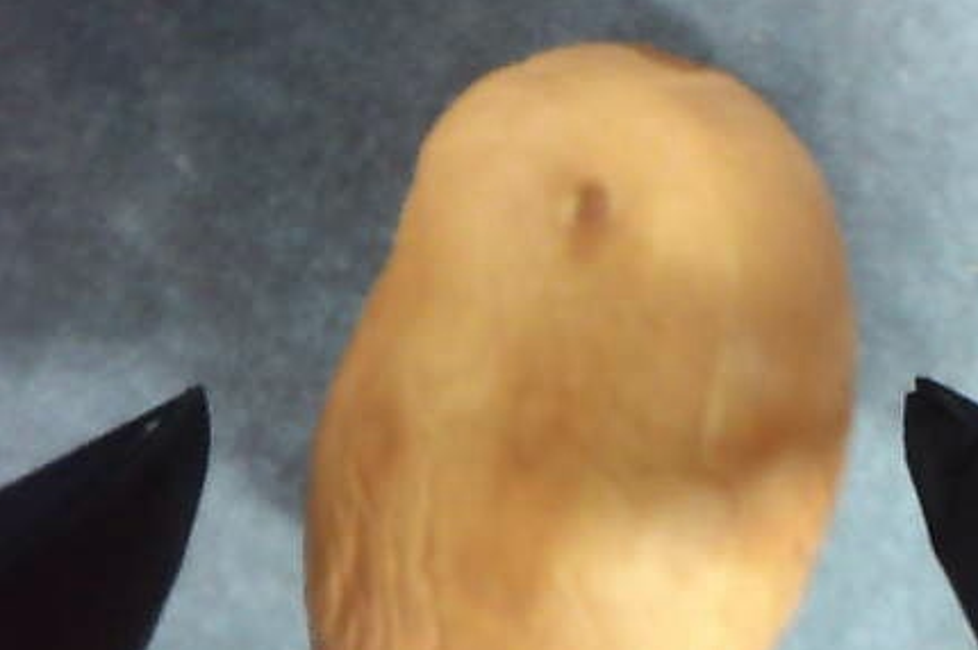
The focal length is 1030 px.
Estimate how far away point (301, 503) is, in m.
0.157
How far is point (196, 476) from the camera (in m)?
0.125
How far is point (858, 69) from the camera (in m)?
0.143
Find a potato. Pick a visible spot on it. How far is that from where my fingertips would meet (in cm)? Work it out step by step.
Where the fingertips would meet: at (560, 419), depth ≈ 13.3 cm
Potato: at (590, 392), depth ≈ 9.8 cm
Forward = object depth - fingertip depth = 9.8 - 13.3 = -3.5 cm
Right of the fingertips ≈ 0.3 cm
Down from the fingertips ≈ -1.0 cm
Distance = √(forward² + right² + down²) = √((-3.5)² + 0.3² + (-1.0)²) = 3.7 cm
